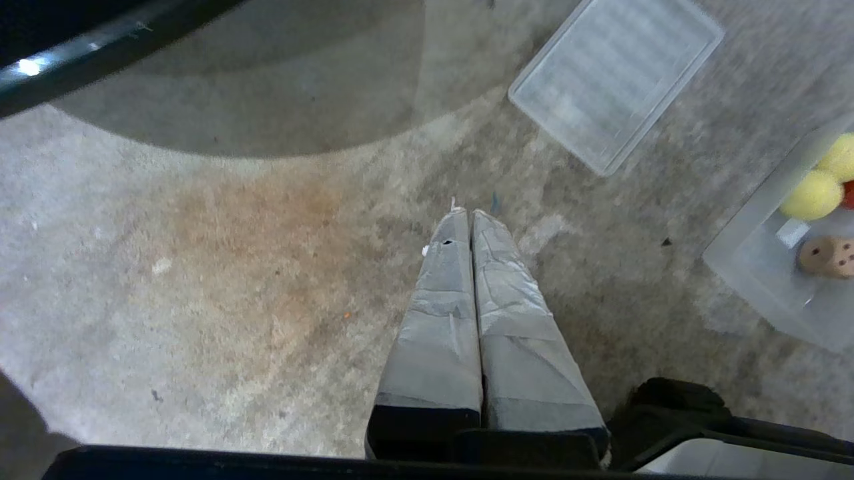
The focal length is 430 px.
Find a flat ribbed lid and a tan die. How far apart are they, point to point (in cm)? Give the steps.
Flat ribbed lid: pixel (618, 81), depth ≈ 60.0 cm
Tan die: pixel (826, 257), depth ≈ 56.1 cm
Offset across the image ≈ 35.6 cm
Depth offset = 60.0 - 56.1 = 3.9 cm
Total distance = √(offset across the image² + depth offset²) = √(35.6² + 3.9²) = 35.8 cm
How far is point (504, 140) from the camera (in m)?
0.594
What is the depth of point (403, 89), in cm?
59.2
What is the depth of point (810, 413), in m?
0.600
